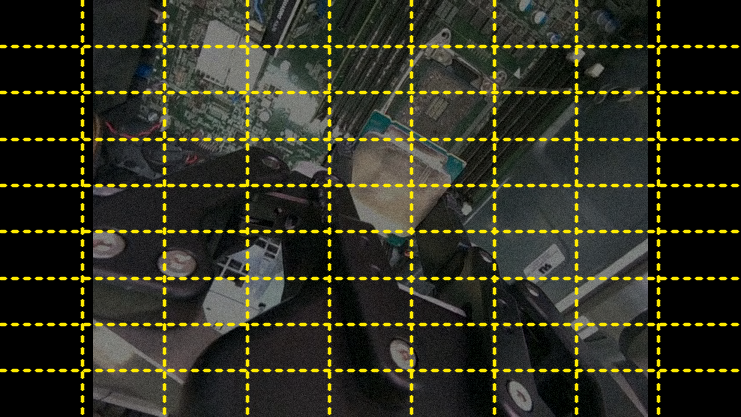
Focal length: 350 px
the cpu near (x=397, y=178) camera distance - 14.3 centimetres
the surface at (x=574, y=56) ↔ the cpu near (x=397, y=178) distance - 19.3 centimetres
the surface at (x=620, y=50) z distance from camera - 25.7 centimetres
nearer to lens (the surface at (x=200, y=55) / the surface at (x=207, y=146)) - the surface at (x=200, y=55)
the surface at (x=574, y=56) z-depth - 24.3 centimetres
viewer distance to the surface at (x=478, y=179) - 32.0 centimetres
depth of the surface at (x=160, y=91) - 28.2 centimetres
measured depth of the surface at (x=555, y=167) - 26.8 centimetres
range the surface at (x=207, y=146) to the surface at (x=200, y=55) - 8.1 centimetres
